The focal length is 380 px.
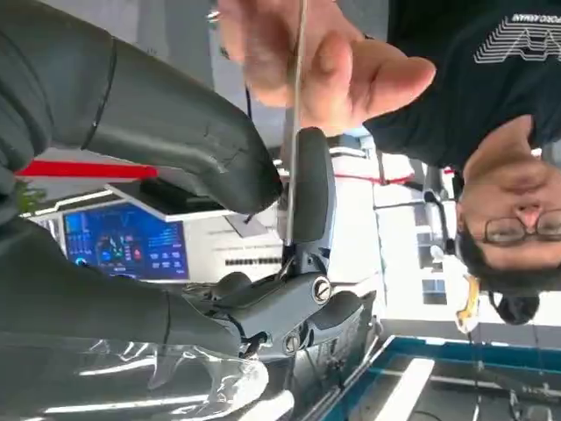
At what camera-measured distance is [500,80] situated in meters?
0.693

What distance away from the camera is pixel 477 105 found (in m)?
0.706

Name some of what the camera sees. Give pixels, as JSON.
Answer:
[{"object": "thin edge-on card", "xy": [293, 132]}]

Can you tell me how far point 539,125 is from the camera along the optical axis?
0.716 metres

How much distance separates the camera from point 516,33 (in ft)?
2.243

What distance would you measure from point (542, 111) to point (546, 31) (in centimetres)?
14.4

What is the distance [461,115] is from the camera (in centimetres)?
71.3

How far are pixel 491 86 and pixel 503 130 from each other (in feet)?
0.277

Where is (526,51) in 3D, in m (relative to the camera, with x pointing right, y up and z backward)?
(0.448, 0.290, -0.687)

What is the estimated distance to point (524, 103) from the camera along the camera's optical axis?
70.1 centimetres

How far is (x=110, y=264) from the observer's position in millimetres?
7103

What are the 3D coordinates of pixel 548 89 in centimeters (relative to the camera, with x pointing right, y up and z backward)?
(50.1, 22.6, -70.4)

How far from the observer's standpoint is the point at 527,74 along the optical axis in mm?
691
